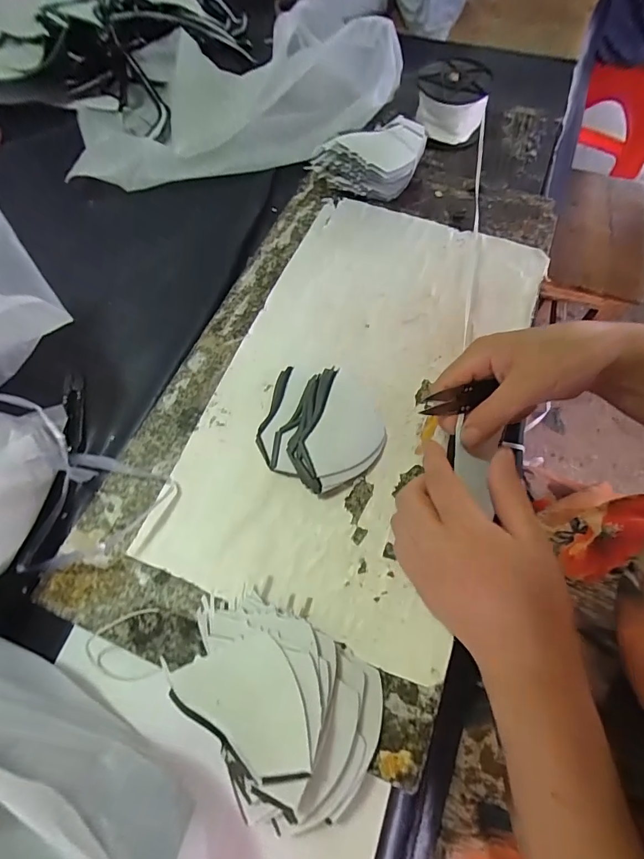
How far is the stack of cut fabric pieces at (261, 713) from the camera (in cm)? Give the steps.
Edge pixels: (167, 672), (364, 777)
True size ≈ 13.9 cm
Size in the image = √((364 − 167)² + (777 − 672)²) = 223 px
Focal length ≈ 420 px
Depth = focal length × true size ÷ size in the image = 420 × 13.9 ÷ 223 = 26.2 cm
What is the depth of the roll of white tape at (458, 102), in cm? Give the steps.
Edge pixels: (453, 58), (453, 146)
True size ≈ 11.3 cm
Size in the image = 146 − 58 = 88 px
Depth = focal length × true size ÷ size in the image = 420 × 11.3 ÷ 88 = 53.9 cm
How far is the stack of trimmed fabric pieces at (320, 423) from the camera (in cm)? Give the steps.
Edge pixels: (256, 433), (386, 432)
True size ≈ 11.0 cm
Size in the image = √((386 − 256)² + (433 − 432)²) = 130 px
Depth = focal length × true size ÷ size in the image = 420 × 11.0 ÷ 130 = 35.5 cm
